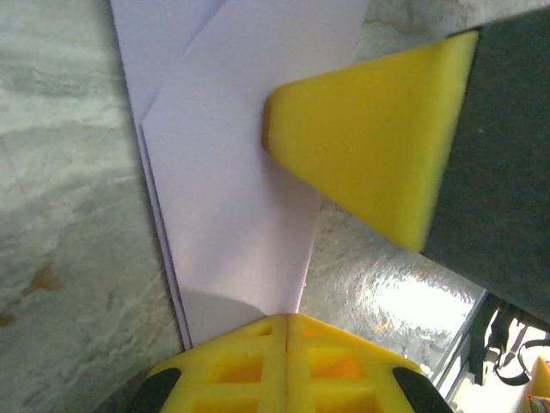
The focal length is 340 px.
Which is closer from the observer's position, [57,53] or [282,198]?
[57,53]

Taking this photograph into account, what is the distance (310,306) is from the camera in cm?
10.4

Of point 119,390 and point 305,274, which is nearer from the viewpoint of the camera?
point 119,390

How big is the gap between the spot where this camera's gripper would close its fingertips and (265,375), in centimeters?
3.2

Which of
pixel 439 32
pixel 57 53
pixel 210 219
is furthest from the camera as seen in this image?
pixel 439 32

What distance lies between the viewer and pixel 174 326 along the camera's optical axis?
0.071 metres

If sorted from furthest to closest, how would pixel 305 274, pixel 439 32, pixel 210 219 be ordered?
pixel 439 32 > pixel 305 274 > pixel 210 219

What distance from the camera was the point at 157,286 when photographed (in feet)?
0.220

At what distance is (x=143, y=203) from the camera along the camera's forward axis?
2.45 inches

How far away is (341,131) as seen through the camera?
6.1 cm

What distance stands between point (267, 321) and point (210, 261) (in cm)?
2.3

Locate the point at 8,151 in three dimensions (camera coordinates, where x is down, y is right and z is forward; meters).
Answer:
(-0.008, -0.038, 0.047)

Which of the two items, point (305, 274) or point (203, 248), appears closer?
point (203, 248)

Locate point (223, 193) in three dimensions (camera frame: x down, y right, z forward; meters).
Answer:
(-0.003, -0.012, 0.073)

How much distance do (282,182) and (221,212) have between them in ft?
0.063

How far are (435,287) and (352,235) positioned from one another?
0.311 ft

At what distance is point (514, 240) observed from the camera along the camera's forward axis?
5.4cm

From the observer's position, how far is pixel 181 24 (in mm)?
61

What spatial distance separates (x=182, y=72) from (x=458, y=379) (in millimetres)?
289

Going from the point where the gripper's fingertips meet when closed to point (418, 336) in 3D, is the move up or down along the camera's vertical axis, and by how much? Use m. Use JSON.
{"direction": "down", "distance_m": 0.033}

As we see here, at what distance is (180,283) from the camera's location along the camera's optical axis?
7.0cm

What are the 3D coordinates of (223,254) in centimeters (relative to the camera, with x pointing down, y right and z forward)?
(1.1, -1.3, 7.6)

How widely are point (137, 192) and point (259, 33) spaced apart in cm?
4.2

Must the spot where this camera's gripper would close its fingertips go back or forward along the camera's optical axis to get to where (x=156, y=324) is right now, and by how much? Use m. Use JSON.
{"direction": "back", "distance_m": 0.025}

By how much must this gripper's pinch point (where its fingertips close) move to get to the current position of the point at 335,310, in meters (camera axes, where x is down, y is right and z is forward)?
(0.000, 0.018, 0.021)

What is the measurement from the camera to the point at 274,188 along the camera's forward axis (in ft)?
0.274

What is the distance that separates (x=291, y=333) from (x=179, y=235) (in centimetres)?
3.4
